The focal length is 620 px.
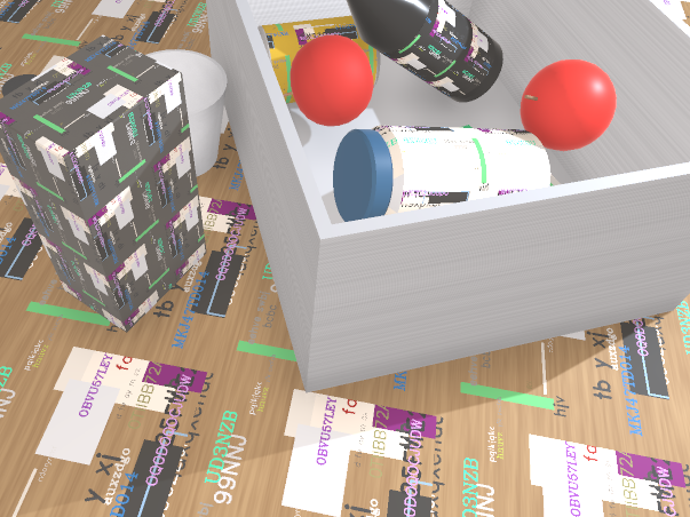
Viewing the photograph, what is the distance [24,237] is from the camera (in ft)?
1.61

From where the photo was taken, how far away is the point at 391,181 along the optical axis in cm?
39.5

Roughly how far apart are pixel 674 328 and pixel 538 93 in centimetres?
21.4

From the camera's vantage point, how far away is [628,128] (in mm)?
506

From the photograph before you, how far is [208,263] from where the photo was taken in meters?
0.49

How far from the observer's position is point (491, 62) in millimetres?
596

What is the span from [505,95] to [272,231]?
0.34 m

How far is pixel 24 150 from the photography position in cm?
33.0

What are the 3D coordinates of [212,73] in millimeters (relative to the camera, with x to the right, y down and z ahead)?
(-115, -160, 530)

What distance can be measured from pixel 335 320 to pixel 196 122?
0.732ft

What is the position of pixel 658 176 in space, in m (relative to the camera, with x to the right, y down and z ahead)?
(0.169, -0.044, 0.348)

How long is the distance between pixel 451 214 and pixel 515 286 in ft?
0.34

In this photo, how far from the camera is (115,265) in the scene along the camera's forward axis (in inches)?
15.53

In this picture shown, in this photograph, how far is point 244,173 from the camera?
55.4cm
